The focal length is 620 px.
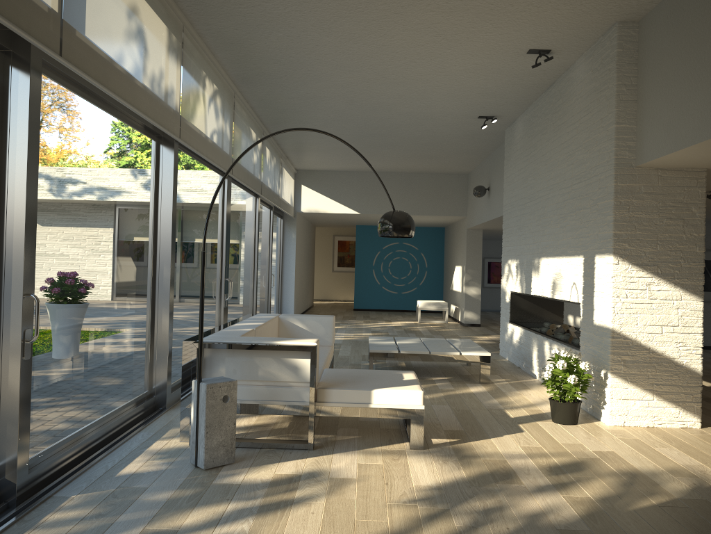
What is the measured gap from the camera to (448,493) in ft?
10.3

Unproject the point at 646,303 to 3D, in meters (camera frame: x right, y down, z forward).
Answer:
(2.19, 0.33, 4.63)

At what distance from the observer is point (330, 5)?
452 centimetres

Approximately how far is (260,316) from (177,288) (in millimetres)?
923

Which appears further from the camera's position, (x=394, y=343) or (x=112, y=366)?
(x=394, y=343)

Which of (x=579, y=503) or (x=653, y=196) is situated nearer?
(x=579, y=503)

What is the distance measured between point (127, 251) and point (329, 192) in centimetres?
837

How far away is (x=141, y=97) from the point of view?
3961mm

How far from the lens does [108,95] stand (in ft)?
12.3

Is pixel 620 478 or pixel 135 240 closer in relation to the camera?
pixel 620 478

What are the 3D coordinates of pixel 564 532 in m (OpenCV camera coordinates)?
(0.92, 1.20, 2.72)

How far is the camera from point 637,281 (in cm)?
463

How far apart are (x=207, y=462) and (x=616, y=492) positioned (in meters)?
2.19

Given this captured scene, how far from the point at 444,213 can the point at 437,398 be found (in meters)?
7.34

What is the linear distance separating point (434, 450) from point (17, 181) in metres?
2.79

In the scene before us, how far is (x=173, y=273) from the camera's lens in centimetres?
482

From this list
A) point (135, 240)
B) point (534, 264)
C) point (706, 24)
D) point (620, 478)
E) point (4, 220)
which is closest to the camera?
point (4, 220)

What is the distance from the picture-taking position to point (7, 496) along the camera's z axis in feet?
9.35

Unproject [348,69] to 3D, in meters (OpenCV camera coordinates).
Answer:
(-0.06, -1.84, 5.97)

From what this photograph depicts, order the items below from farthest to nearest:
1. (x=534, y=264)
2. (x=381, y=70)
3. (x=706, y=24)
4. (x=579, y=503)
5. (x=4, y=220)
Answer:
(x=534, y=264)
(x=381, y=70)
(x=706, y=24)
(x=579, y=503)
(x=4, y=220)

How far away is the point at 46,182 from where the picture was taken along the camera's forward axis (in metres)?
3.12

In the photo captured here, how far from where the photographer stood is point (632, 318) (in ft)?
15.2

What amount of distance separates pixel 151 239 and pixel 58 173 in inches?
57.2
